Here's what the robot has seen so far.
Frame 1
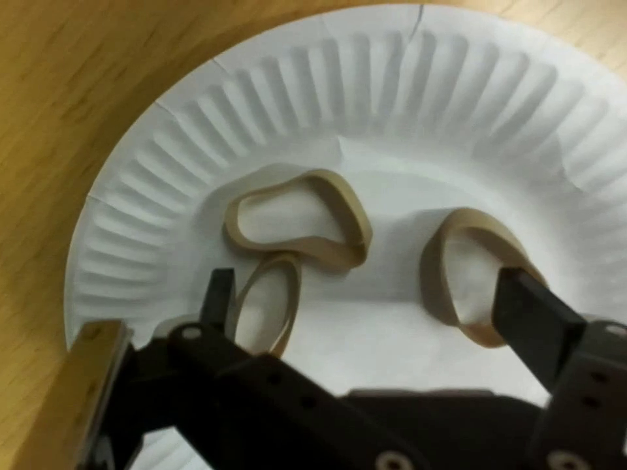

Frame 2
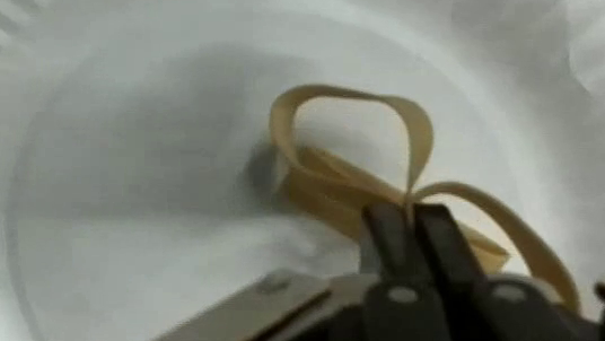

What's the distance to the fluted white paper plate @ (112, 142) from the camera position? Around 0.206 m
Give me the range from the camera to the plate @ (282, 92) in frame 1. Around 0.151 m
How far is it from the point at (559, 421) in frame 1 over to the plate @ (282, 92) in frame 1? Around 0.114 m
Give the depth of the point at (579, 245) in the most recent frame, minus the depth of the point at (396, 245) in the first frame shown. 0.031 m
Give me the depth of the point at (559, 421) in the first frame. Around 0.079 m
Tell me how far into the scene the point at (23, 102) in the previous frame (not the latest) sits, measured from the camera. Around 0.161 m
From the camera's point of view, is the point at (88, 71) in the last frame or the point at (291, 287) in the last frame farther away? The point at (88, 71) in the last frame
